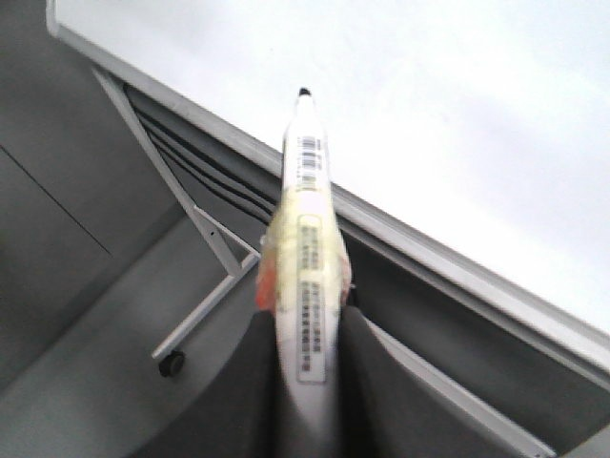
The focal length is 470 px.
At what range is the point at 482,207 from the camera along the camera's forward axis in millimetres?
285

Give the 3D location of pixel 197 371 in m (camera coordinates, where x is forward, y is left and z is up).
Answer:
(1.201, 0.284, -0.390)

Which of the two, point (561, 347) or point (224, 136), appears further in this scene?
point (224, 136)

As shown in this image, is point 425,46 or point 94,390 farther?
point 94,390

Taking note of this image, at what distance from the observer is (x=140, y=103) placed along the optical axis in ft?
2.074

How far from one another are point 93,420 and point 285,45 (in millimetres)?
1187

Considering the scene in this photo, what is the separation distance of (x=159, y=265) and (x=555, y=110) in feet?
4.358

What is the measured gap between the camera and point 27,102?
39.51 inches

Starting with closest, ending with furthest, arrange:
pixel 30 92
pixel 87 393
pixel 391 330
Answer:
pixel 391 330, pixel 30 92, pixel 87 393

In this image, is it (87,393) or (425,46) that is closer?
(425,46)

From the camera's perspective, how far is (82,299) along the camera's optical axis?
4.525ft

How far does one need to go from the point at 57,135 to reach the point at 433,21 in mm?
1052

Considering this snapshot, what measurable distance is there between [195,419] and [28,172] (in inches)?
48.03

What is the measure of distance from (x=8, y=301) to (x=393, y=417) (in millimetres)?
1441

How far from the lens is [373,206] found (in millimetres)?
340

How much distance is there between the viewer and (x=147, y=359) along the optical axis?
1.258 meters

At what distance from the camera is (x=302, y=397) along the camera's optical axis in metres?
0.091

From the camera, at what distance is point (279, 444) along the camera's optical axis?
0.294 ft

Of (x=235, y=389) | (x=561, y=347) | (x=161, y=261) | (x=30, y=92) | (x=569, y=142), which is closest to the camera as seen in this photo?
(x=235, y=389)

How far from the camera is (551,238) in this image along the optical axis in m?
0.263

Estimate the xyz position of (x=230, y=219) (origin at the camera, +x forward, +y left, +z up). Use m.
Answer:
(0.780, 0.132, -0.002)

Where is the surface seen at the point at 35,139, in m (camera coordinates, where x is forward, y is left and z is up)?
(1.065, 0.617, 0.179)

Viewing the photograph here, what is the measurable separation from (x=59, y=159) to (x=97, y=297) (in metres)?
0.471
